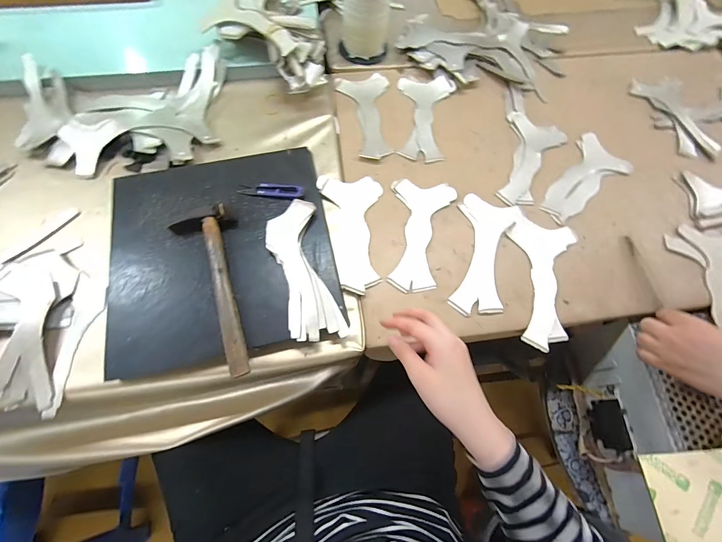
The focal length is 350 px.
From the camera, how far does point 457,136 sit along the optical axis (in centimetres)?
60.2

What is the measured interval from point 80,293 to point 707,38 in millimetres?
1198

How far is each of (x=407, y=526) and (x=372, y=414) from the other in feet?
0.56

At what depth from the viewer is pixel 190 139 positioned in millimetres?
557

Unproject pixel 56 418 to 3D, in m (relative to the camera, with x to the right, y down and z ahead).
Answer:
(-0.372, 0.181, 0.426)

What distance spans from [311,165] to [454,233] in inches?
9.76

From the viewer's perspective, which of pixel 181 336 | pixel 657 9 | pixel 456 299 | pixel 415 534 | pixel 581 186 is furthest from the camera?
pixel 657 9

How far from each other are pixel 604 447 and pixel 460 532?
0.27m

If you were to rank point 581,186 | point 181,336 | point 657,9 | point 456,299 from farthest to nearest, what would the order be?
1. point 657,9
2. point 581,186
3. point 456,299
4. point 181,336

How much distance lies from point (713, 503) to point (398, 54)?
31.93 inches

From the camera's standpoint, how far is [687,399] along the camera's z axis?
0.47 m

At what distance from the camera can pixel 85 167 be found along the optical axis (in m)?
0.53

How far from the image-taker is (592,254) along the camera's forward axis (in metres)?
0.52

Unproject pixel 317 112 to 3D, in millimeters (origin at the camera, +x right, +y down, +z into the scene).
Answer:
(-77, -280, 616)

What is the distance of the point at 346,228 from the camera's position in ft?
1.75

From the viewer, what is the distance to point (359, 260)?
0.51m

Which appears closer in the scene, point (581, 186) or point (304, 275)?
point (304, 275)

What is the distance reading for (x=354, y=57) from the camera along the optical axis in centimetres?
65.5

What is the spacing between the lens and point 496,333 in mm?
475

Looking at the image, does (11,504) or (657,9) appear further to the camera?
(657,9)

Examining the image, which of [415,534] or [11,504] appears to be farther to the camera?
[11,504]

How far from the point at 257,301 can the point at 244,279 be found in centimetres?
3.5

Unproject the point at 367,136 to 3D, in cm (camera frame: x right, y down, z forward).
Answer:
(1.2, -23.1, 60.1)
